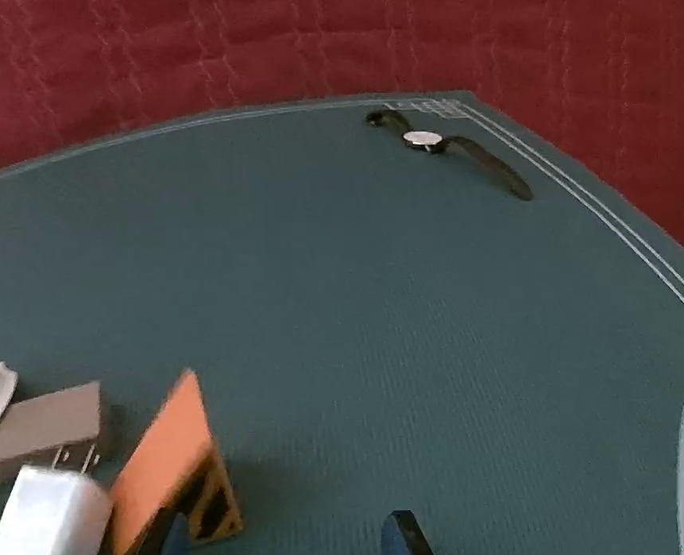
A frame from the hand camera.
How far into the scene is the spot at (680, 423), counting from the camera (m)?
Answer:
around 0.155 m
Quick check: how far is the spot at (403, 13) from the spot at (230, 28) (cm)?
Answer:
around 17.7 cm
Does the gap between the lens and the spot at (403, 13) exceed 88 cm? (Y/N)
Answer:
N
